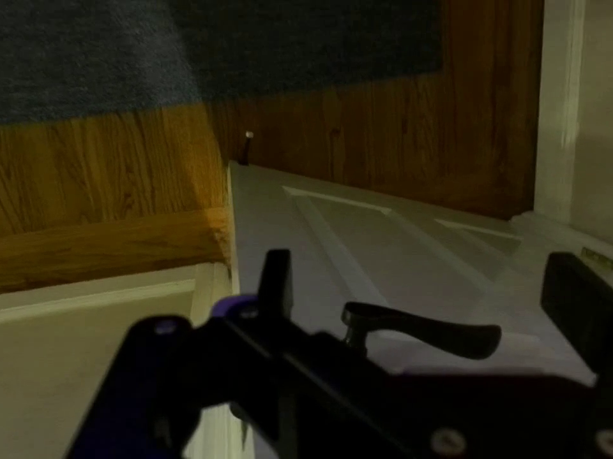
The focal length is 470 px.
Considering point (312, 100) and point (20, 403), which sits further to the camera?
point (312, 100)

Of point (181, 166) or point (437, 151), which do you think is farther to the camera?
point (437, 151)

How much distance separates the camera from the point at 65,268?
1.181 m

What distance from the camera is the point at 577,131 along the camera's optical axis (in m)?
1.187

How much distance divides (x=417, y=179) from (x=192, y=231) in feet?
2.023

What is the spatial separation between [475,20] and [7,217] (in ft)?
4.032

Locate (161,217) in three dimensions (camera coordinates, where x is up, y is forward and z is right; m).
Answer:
(0.031, 1.186, -0.357)

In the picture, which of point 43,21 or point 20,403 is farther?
point 43,21

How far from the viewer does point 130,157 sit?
1.134 meters

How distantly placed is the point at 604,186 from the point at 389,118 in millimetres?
560

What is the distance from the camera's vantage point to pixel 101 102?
1087mm

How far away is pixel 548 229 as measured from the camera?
1233mm

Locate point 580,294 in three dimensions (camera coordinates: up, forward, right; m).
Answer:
(-0.019, 0.134, 0.081)

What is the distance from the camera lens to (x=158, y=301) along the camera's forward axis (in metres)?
1.060

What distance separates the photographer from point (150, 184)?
1.159 meters

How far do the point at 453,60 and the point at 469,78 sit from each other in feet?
0.214

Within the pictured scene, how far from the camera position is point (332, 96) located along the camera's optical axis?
46.08 inches

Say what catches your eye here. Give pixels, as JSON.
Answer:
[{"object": "lever", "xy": [432, 327]}]
